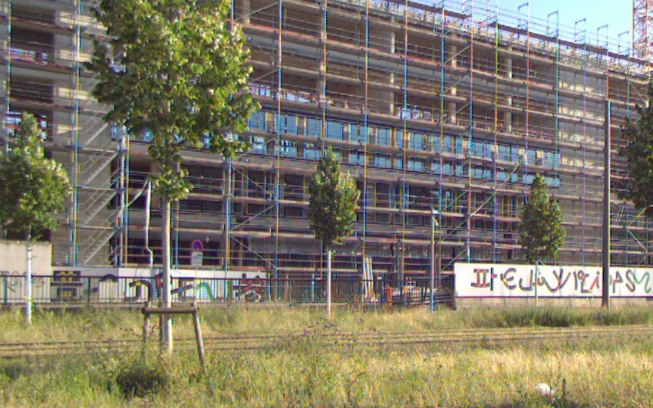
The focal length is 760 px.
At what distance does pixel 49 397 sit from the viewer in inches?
297

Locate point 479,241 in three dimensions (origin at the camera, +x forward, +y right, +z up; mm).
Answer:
(55973, 11557, -2675)

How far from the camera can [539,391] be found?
7414 mm

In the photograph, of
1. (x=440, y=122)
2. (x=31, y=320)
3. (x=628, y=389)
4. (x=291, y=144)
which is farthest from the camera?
(x=440, y=122)

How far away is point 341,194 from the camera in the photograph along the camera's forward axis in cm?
2748

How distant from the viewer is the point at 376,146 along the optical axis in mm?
52360

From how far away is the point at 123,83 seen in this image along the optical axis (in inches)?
370

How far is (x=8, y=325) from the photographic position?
19481 mm

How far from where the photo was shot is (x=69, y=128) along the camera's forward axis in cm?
4390

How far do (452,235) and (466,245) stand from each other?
1645 millimetres

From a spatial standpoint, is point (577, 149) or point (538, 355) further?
point (577, 149)

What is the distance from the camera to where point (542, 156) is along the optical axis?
5929 centimetres

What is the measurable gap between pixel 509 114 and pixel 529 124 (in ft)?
8.46

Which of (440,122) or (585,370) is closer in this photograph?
(585,370)

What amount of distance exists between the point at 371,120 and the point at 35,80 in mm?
20967

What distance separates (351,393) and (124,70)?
4.41 metres

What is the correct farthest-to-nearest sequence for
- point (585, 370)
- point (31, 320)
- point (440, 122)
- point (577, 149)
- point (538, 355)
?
point (577, 149) > point (440, 122) > point (31, 320) > point (538, 355) > point (585, 370)

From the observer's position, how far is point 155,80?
9660 mm

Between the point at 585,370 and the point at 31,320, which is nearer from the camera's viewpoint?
the point at 585,370

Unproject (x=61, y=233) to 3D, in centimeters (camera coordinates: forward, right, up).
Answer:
(4318, -1445, -164)

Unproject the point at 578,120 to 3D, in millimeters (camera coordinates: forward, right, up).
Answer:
(62097, 21060, 6787)

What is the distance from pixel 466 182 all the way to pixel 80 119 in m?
26.8

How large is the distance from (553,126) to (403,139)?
1509 centimetres
